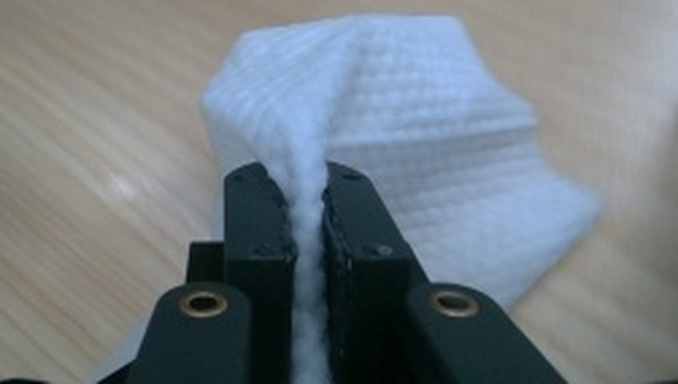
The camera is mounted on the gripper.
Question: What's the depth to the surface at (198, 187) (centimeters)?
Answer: 13.4 cm

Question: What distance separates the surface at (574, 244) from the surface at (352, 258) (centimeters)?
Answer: 6.7 cm

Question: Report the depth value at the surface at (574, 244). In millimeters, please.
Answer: 126 mm

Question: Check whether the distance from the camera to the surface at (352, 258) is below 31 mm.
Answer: no

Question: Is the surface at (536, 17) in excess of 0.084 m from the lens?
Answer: yes

